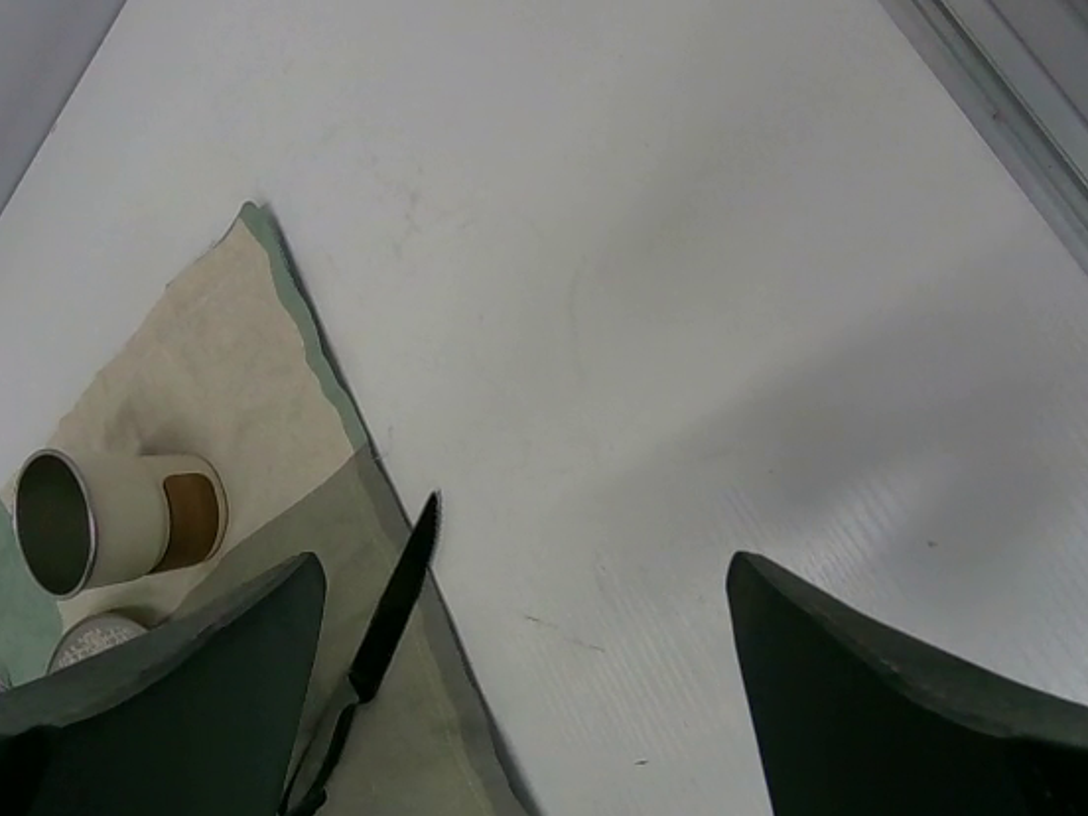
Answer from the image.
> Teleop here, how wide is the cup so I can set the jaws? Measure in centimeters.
~6.5 centimetres
